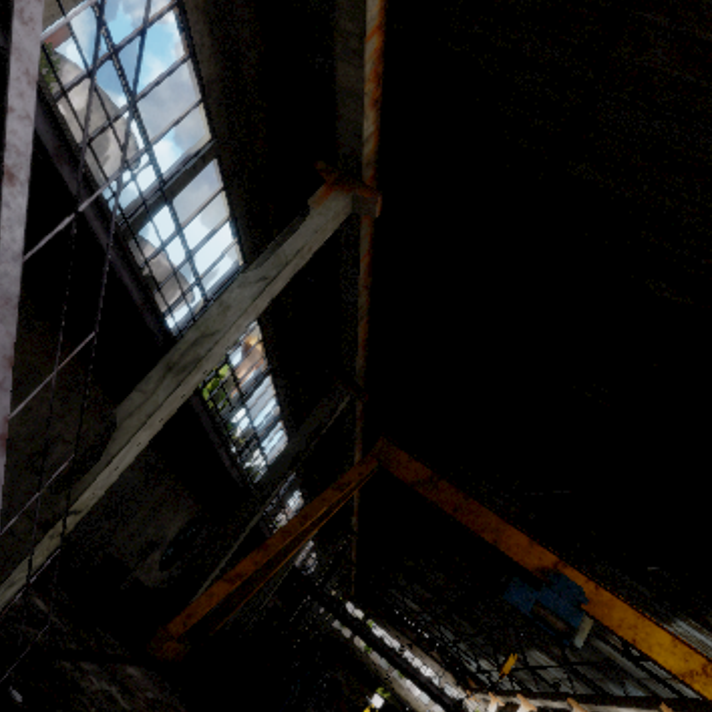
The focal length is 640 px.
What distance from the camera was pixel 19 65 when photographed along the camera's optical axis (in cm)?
225

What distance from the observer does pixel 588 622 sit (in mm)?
14704

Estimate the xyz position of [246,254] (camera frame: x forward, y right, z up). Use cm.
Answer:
(1444, -260, 242)

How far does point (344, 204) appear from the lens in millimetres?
9792

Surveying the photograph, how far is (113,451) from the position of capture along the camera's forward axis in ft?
26.2

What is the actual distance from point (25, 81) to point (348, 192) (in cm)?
772

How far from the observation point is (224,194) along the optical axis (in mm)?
12448

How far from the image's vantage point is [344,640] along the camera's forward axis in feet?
205

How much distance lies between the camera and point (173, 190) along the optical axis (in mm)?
10777

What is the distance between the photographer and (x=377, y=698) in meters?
79.7

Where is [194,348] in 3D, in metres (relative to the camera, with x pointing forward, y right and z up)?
(8.61, -2.26, 0.15)

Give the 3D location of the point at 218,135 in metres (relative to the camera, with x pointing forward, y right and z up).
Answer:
(10.99, -2.52, 4.02)

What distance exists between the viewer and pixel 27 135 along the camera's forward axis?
2.46 meters
